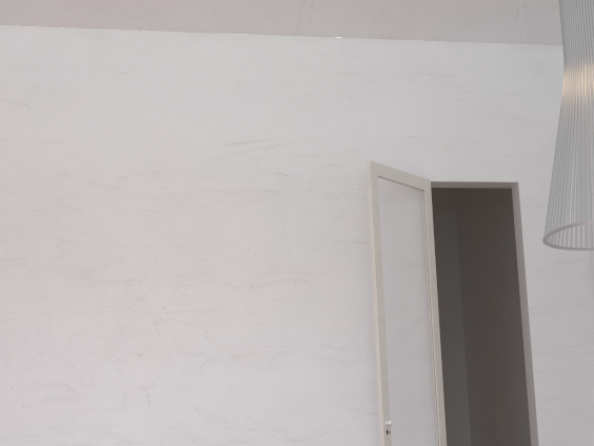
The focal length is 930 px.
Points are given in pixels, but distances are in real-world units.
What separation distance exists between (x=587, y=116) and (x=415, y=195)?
2320mm

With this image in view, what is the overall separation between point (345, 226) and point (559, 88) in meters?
1.30

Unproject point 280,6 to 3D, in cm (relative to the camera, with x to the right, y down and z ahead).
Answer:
(-7, -95, 424)

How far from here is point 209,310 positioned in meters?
4.14

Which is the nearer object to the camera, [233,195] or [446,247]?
[233,195]

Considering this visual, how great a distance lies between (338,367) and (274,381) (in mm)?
293

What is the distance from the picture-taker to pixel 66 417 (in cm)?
396

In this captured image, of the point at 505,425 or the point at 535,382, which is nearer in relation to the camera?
the point at 535,382

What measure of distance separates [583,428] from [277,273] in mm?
1586

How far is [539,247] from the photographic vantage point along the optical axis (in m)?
4.38

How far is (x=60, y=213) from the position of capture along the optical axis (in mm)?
4185

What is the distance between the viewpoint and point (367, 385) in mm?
4128

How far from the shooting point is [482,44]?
15.1ft

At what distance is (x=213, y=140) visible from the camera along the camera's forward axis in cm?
434

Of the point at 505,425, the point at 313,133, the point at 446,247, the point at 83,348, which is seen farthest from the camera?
the point at 446,247

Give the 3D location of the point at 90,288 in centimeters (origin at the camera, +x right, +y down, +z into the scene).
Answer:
(-89, 29, 411)

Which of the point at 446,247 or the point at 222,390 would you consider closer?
the point at 222,390

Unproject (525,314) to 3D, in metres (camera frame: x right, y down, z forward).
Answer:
(1.08, 0.43, 4.34)

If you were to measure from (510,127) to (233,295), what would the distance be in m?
1.57

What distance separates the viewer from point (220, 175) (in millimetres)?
4305

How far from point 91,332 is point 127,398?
1.06ft

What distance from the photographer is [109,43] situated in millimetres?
4407

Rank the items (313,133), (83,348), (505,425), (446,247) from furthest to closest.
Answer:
(446,247) > (505,425) > (313,133) > (83,348)
